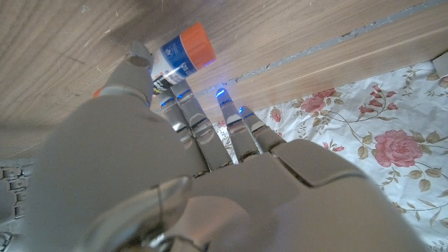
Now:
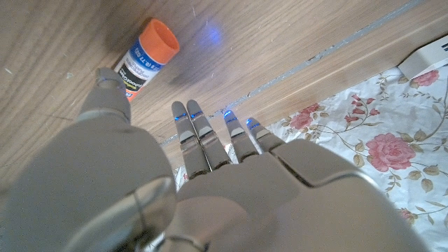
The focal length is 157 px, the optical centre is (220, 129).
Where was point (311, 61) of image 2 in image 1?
[345, 37]
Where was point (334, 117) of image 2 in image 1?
[348, 105]
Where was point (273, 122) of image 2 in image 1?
[284, 102]
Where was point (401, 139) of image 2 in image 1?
[412, 138]
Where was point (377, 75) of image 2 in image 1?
[406, 67]
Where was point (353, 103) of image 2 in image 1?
[372, 94]
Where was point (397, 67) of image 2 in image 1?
[431, 61]
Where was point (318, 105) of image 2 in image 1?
[335, 90]
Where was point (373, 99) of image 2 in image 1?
[394, 93]
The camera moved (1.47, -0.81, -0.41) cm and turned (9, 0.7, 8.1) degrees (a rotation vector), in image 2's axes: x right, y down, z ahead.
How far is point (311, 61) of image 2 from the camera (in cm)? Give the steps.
Same point in image 1: (345, 37)
Lens distortion: small, but non-square pixels can throw off triangulation
Depth ≈ 25.3 cm
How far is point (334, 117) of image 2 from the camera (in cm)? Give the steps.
Same point in image 1: (348, 105)
Lens distortion: small
With the camera's turn undone = (348, 105) rotated by (-9, -0.7, -8.1) degrees = (340, 113)
Disparity in x = 340 - 334 = 6 px, too small to triangulate
Depth ≈ 43.4 cm
